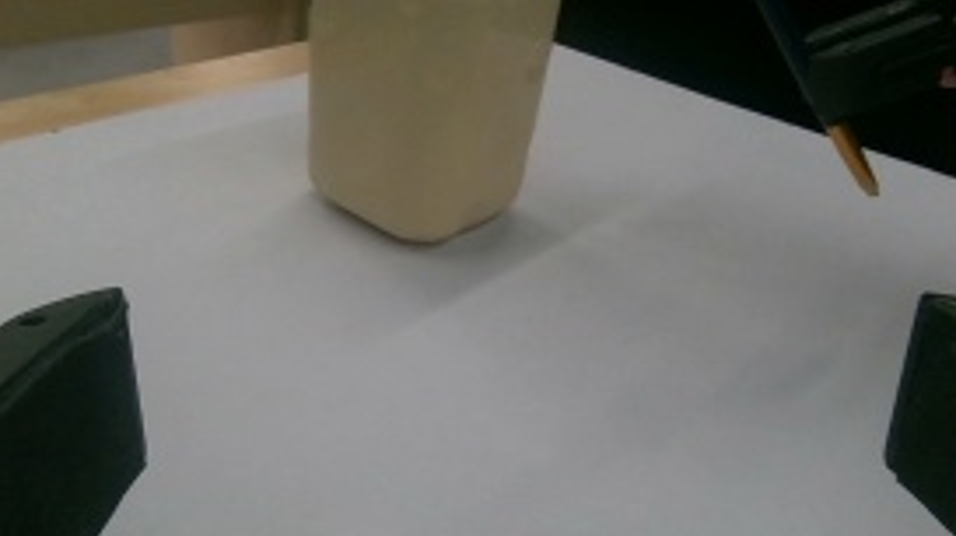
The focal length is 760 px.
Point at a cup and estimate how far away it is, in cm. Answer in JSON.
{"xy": [432, 8], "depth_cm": 27.3}
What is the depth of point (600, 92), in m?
0.525
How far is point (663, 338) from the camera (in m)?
0.301
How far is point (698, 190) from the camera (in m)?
0.415
